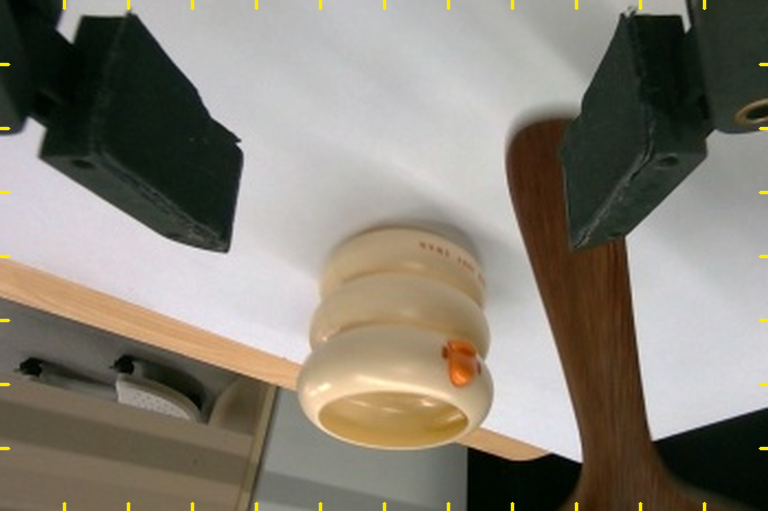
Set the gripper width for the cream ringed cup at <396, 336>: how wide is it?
9.5 cm
